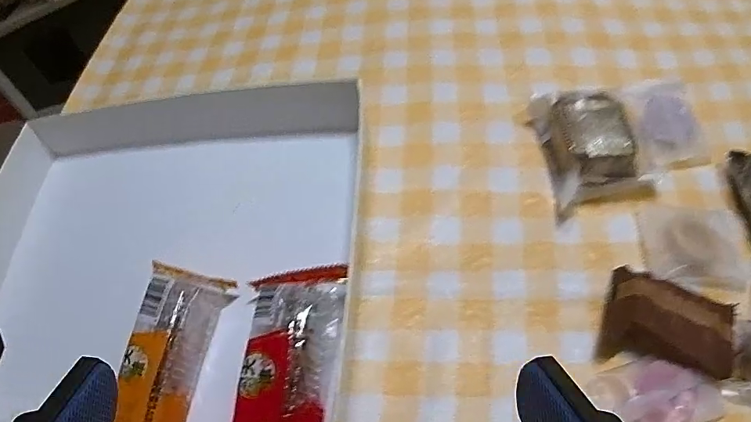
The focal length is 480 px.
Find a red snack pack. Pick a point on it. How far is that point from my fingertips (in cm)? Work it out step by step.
Where the fingertips would meet: at (318, 354), depth: about 12.9 cm
Red snack pack: at (289, 388), depth: about 23.5 cm
Ahead = object depth - fingertip depth = 23.5 - 12.9 = 10.6 cm
Right of the fingertips: about -1.4 cm
Down from the fingertips: about 4.9 cm
Straight-line distance = sqrt(ahead^2 + right^2 + down^2) = sqrt(10.6^2 + (-1.4)^2 + 4.9^2) = 11.8 cm
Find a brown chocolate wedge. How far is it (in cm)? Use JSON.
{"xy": [664, 323], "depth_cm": 20.7}
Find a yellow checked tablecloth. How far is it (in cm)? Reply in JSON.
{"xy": [449, 35], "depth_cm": 37.9}
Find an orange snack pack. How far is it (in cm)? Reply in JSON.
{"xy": [165, 374], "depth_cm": 25.7}
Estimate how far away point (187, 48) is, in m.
0.47
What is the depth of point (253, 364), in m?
0.25
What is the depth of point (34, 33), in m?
0.85
